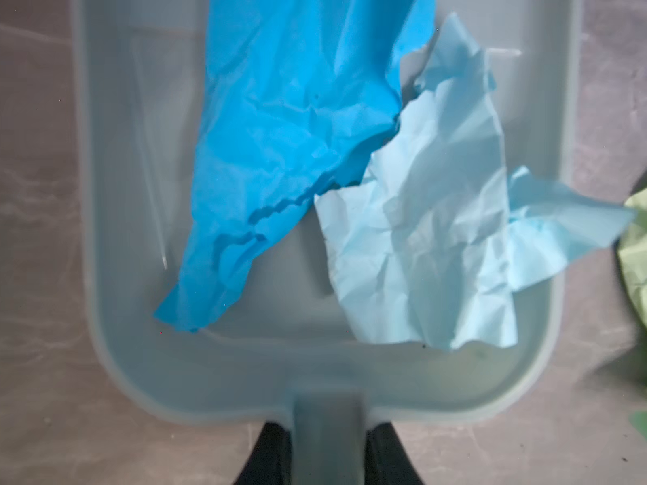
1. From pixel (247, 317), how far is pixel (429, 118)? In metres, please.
I'd say 0.081 metres.
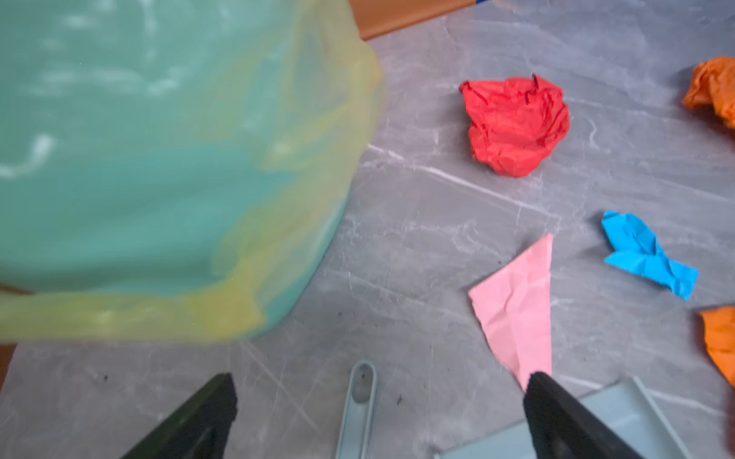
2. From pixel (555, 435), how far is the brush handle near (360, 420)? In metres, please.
I'd say 0.157 metres.
